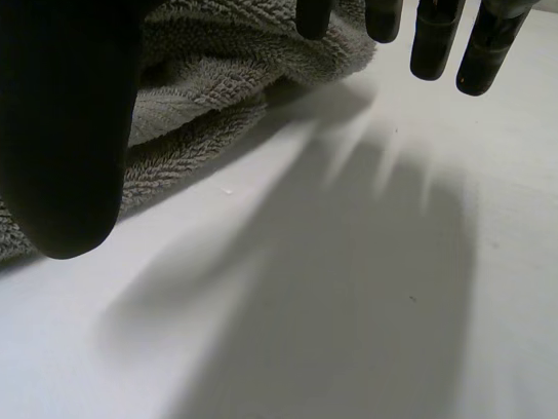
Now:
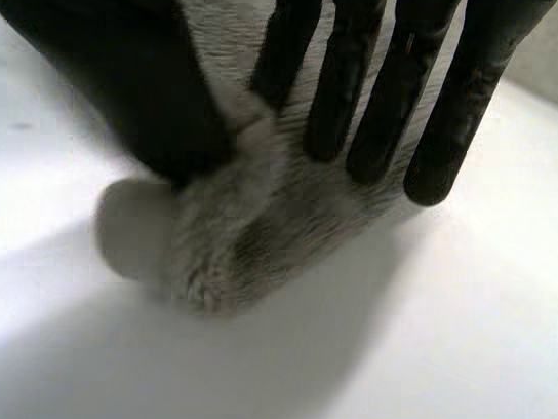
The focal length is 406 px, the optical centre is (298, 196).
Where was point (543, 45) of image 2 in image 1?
out of view
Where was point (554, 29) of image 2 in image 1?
out of view
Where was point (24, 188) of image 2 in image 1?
out of view
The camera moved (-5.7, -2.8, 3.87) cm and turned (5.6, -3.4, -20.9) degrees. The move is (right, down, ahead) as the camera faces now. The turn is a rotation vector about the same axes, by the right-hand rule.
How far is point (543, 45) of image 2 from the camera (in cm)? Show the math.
Same point in image 1: out of view, so can't triangulate
Depth by eye ≈ 60.6 cm
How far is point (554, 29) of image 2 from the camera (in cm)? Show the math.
Same point in image 1: out of view, so can't triangulate
Depth by eye ≈ 59.2 cm
